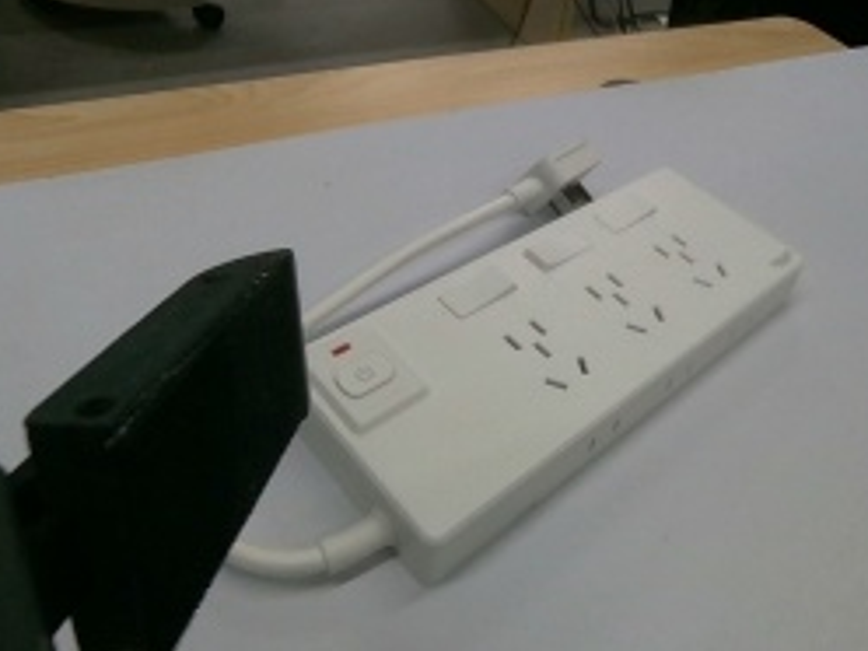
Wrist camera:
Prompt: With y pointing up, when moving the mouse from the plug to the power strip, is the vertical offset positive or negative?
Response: negative

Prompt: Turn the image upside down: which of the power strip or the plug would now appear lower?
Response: the plug

